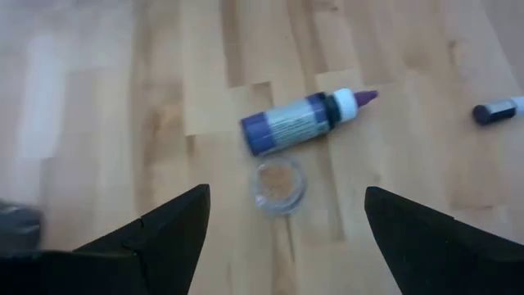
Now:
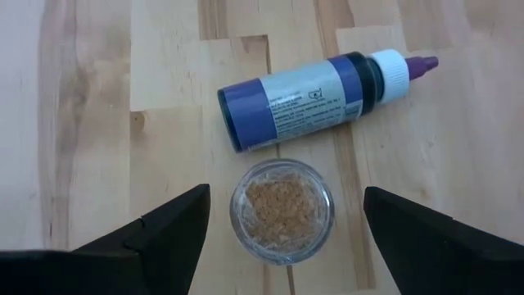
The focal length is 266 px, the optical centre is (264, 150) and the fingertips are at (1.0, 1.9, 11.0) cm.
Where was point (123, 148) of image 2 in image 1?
[182, 159]
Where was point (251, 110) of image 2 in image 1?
[260, 130]
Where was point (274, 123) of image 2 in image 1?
[274, 137]
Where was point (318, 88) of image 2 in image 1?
[299, 115]
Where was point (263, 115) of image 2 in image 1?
[267, 133]
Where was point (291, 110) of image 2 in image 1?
[284, 129]
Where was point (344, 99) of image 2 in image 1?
[315, 121]
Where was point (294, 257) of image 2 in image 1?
[282, 206]
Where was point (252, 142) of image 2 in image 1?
[261, 149]
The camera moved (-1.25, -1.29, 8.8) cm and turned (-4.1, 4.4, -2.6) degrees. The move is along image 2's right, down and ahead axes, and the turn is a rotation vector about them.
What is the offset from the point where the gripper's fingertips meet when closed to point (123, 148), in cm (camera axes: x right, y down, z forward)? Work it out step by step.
Match in image 1: (182, 159)
Lens distortion: small
Without the rotation = (182, 159) rotated by (4.1, -4.4, 2.6) degrees = (159, 136)
Parallax in x = 159 − 123 = 36 px
Pixels from centre = 159 − 264 = -105 px
Depth = (focal length × move right − pixels from centre × move ahead) / parallax = (266 × (-1.25) − (-105) × 8.8) / 36 = (-332.5 − (-924)) / 36 = 591.5 / 36 = 16.4 cm
Right of the camera = (x − centre x) × depth / focal length = (123 − 264) × 16.4 / 266 = -8.7 cm
Down from the camera = (y − centre y) × depth / focal length = (148 − 150) × 16.4 / 266 = -0.1 cm
From the fingertips = (right, down, depth) − fingertips = (-8.7, -0.1, 16.4) − (1.0, 1.9, 11.0) = (-9.7, -2.0, 5.4) cm
Between the fingers? no
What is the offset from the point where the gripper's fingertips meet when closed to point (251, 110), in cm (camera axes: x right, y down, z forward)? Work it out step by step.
Match in image 1: (260, 130)
Lens distortion: small
Without the rotation = (260, 130) rotated by (4.1, -4.4, 2.6) degrees = (241, 110)
Parallax in x = 241 − 251 = -10 px
Pixels from centre = 241 − 264 = -23 px
Depth = (focal length × move right − pixels from centre × move ahead) / parallax = (266 × (-1.25) − (-23) × 8.8) / (-10) = (-332.5 − (-202.4)) / (-10) = -130.1 / (-10) = 13.0 cm
Right of the camera = (x − centre x) × depth / focal length = (251 − 264) × 13.0 / 266 = -0.6 cm
Down from the camera = (y − centre y) × depth / focal length = (110 − 150) × 13.0 / 266 = -2.0 cm
From the fingertips = (right, down, depth) − fingertips = (-0.6, -2.0, 13.0) − (1.0, 1.9, 11.0) = (-1.6, -3.9, 2.0) cm
Between the fingers? no
